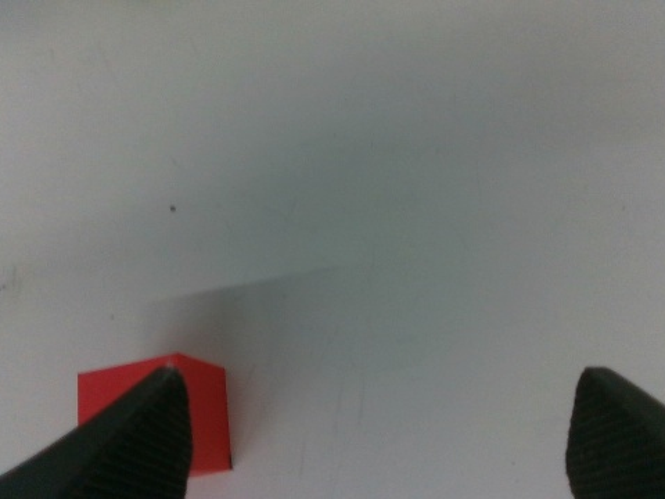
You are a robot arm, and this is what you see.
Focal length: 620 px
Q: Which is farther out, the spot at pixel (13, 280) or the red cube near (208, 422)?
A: spot at pixel (13, 280)
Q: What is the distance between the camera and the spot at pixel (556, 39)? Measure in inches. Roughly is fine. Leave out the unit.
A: 13
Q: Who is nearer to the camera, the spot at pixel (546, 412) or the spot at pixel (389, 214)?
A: spot at pixel (546, 412)
